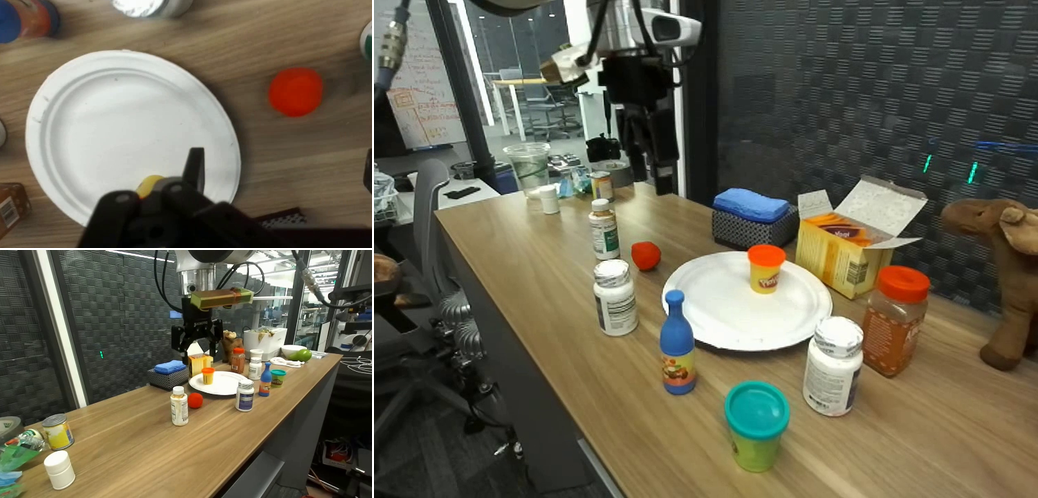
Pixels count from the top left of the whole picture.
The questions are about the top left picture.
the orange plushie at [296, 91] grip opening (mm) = 44
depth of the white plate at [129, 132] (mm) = 313
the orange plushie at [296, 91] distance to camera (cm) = 24.1
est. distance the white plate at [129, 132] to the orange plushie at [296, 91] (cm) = 17.6
